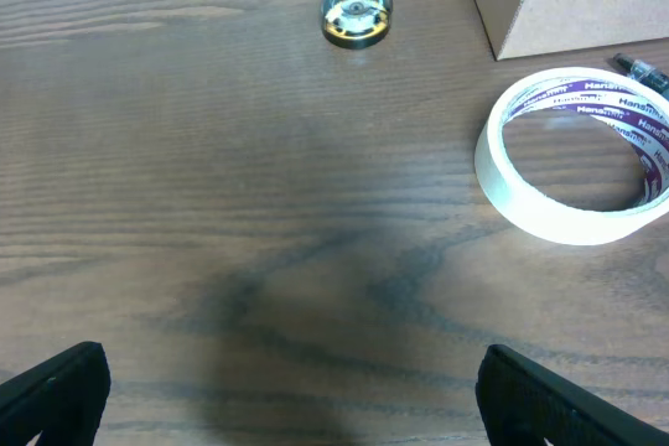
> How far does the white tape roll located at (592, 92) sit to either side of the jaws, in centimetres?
right: 15.9 cm
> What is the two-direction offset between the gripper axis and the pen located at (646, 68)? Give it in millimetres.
right: 196 mm / up: 52 mm
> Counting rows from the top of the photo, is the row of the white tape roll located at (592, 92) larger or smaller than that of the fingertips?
smaller
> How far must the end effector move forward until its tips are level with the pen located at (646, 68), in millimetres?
~164 mm
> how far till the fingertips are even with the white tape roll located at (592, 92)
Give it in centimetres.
~14.7 cm
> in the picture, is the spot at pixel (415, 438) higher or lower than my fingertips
lower
